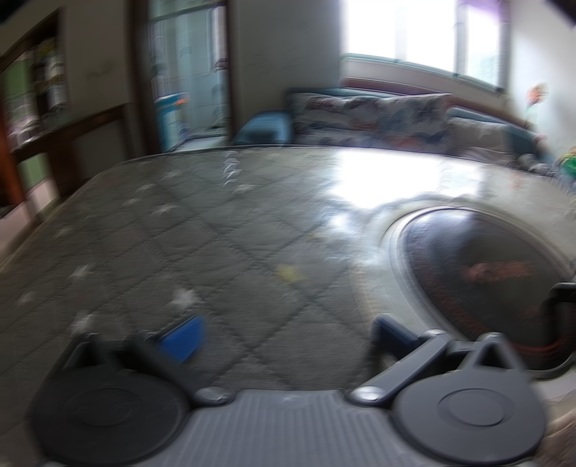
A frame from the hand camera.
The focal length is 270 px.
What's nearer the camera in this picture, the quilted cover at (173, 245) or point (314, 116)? The quilted cover at (173, 245).
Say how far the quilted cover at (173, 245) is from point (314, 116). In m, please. Approximately 1.557 m.
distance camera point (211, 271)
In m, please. Approximately 0.198 m.
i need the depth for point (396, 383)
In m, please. Approximately 0.065 m.
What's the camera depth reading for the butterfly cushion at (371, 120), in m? Approximately 1.499 m.
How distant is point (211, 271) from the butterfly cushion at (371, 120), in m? Approximately 1.665 m.
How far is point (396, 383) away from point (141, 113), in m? Approximately 2.375 m.
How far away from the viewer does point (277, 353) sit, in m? Approximately 0.142 m.
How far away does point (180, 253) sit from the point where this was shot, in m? Approximately 0.215 m.
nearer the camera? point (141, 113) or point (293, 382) Point (293, 382).
